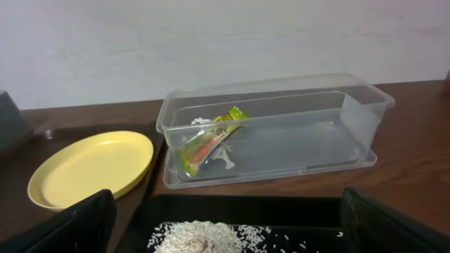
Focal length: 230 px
<question>How far does the rice seen at (x=197, y=235) sit from the gripper fingertips?
[A] 0.14 meters [B] 0.19 meters [C] 0.27 meters</question>
<answer>[B]</answer>
<question>If you want to line up with the wrapper seen at (x=210, y=143), is it a left or a right move?
[A] right [B] left</question>
<answer>[B]</answer>
<question>how far from the plate seen at (x=92, y=165) are the gripper tips right now
[A] 0.37 meters [B] 0.72 meters</question>
<answer>[A]</answer>
